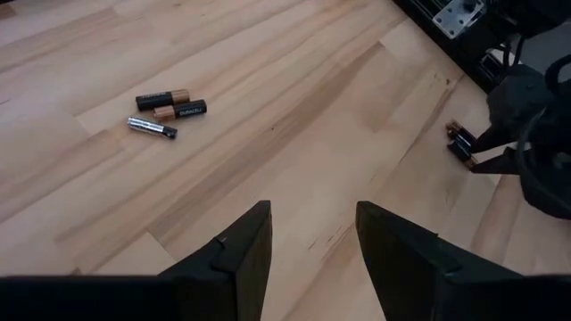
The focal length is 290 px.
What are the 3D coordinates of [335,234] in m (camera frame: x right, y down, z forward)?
(0.049, 0.073, 0.297)

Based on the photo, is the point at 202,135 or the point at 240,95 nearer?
the point at 202,135

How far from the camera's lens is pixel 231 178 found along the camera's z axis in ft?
0.921

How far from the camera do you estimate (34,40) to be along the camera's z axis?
0.865ft

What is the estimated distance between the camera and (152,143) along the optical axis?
10.50 inches

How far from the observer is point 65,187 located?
0.229 m

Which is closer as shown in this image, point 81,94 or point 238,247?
point 238,247

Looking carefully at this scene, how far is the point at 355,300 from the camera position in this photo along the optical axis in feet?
0.914

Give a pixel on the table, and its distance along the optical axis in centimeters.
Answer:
[311,233], 28.9 centimeters

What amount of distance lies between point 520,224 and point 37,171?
56.3cm

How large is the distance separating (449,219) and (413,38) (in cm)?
30.8

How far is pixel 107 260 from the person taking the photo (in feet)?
0.724

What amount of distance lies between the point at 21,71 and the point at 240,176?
210 mm

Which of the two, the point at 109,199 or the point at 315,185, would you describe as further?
the point at 315,185

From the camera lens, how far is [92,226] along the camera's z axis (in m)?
0.226

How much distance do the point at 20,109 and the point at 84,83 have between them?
0.172 feet

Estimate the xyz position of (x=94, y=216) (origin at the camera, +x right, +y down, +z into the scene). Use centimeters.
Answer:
(-15.4, 4.2, 22.9)

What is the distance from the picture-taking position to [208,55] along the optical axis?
0.325 metres
